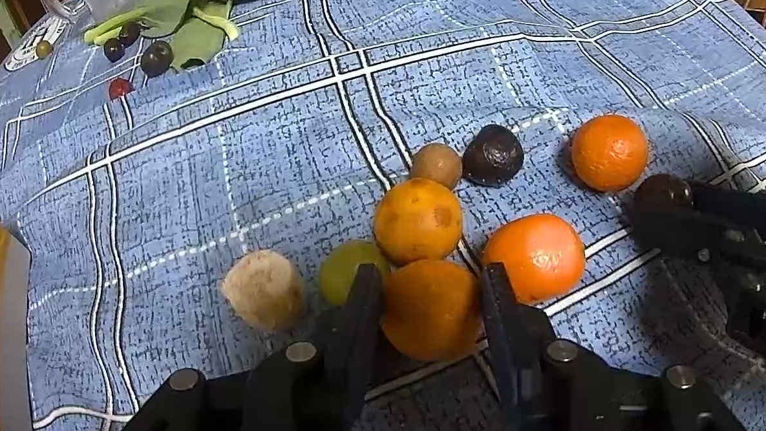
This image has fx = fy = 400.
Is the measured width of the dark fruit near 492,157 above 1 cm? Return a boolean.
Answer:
true
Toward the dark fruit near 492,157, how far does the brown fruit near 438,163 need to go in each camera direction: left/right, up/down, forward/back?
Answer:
2.3 cm right / 0.3 cm up / 0.5 cm forward
